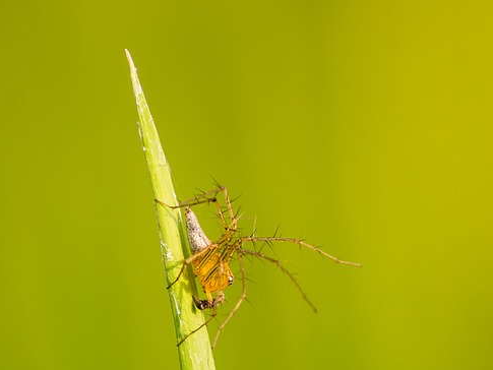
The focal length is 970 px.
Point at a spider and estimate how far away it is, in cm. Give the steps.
Pixel: (224, 254)
Opposite edges: (159, 201), (315, 311)
Size in pixels = √((315 - 159)² + (311 - 201)²) = 191 px
True size ≈ 1.5 cm
Distance from the camera = focal length × true size / size in pixels = 970 × 1.5 / 191 = 7.6 cm
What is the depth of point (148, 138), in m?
0.062
